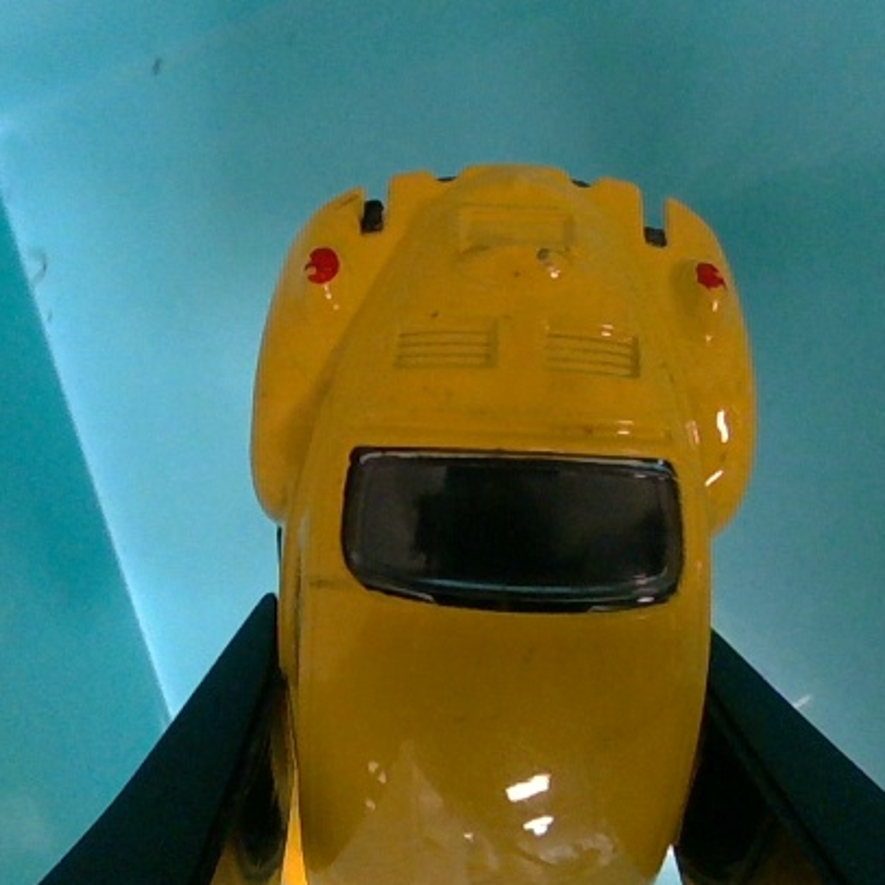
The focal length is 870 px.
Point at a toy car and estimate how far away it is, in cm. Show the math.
Position in the image: (495, 537)
Edge pixels: (282, 546), (707, 546)
Size in the image = 707 - 282 = 425 px
True size ≈ 3.5 cm
Depth = focal length · true size / size in the image = 870 · 3.5 / 425 = 7.2 cm
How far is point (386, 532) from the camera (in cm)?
6.7
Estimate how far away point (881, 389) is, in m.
0.159
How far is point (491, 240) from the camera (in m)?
0.073
